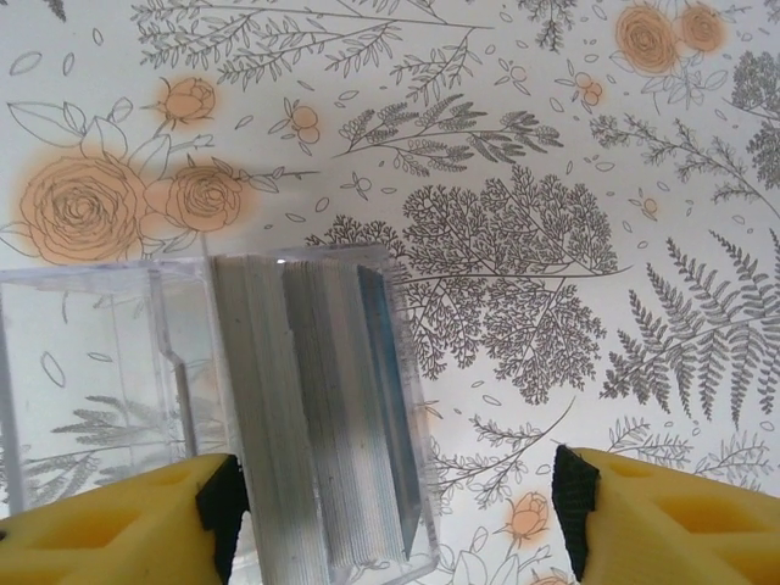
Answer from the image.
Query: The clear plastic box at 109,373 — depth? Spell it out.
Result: Seventeen centimetres.
